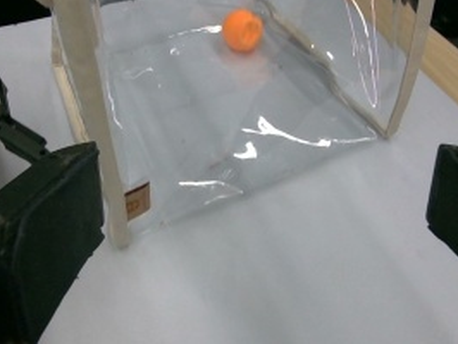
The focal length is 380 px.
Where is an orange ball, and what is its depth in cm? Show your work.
Position in the image: (243, 30)
Endpoints: (232, 49), (251, 12)
Size in the image = √((251 − 232)² + (49 − 12)²) = 42 px
Real size ≈ 4.1 cm
Distance = focal length × real size / size in the image = 380 × 4.1 / 42 = 37.1 cm
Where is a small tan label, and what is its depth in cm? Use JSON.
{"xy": [138, 195], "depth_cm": 22.9}
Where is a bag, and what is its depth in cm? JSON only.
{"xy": [214, 110], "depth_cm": 34.3}
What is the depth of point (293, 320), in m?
0.242
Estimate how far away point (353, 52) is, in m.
0.387
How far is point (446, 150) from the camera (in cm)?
8.3
